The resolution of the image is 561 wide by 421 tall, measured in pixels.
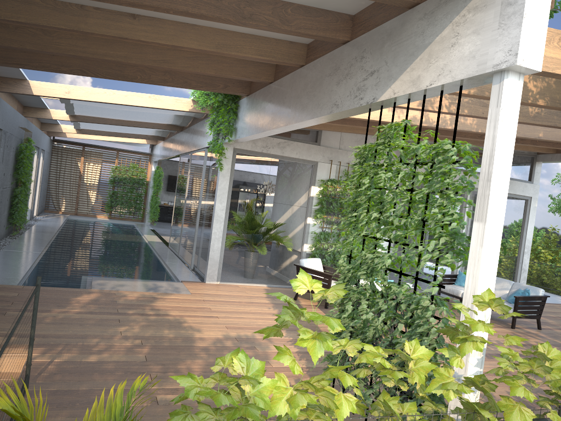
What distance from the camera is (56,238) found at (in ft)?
44.0

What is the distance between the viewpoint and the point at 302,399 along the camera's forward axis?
1.80m

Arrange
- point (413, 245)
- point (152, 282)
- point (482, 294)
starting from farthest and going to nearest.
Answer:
point (152, 282) → point (413, 245) → point (482, 294)

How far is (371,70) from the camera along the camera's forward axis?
4322 millimetres

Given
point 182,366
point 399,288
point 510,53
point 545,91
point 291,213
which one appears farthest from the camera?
point 291,213

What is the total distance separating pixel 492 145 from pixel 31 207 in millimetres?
16629

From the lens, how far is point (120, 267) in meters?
10.3

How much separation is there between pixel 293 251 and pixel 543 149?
6550mm

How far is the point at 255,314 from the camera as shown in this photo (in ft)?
24.1

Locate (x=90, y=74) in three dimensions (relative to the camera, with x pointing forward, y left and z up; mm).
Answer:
(7153, 2803, 1996)

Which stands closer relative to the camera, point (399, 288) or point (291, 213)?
point (399, 288)

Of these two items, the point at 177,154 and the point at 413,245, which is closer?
the point at 413,245

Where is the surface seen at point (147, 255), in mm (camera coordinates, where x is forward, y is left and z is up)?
(12471, 3424, -1160)

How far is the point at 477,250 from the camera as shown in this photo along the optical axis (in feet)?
9.75

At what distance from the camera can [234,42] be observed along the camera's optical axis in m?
5.55

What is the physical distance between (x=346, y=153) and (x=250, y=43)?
4969 mm

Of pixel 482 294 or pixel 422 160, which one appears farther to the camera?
pixel 422 160

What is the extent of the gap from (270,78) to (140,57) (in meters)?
1.78

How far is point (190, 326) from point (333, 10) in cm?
412

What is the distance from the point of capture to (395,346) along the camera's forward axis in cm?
368

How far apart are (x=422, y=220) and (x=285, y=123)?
3037 millimetres

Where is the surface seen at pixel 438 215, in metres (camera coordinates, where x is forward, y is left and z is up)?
(3.29, -1.07, -0.04)

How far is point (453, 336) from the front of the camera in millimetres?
2487
